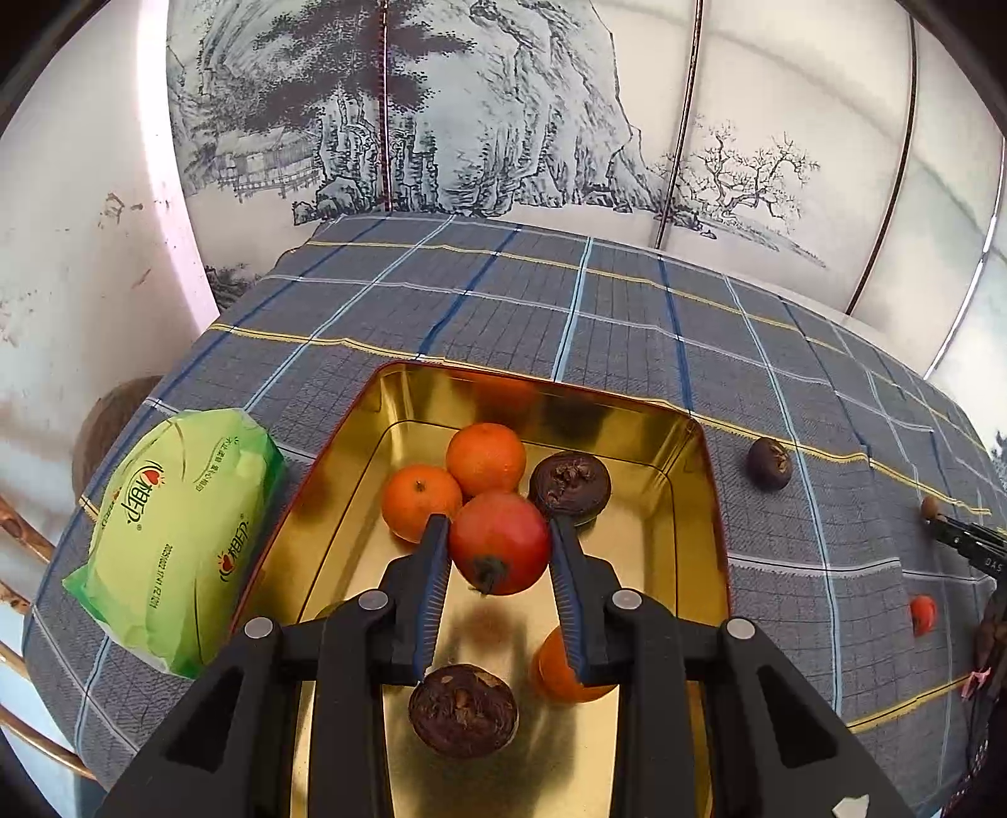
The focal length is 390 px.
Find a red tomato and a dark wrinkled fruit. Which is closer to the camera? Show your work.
Red tomato: at (498, 540), depth ≈ 9.9 cm
Dark wrinkled fruit: at (771, 467), depth ≈ 21.0 cm
Compare the depths: 9.9 < 21.0
Closer: red tomato
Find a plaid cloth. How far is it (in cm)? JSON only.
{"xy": [652, 322], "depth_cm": 34.8}
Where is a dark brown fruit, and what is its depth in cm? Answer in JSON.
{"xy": [463, 711], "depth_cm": 11.1}
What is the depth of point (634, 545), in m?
0.19
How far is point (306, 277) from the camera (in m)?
0.38
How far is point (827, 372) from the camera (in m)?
0.33
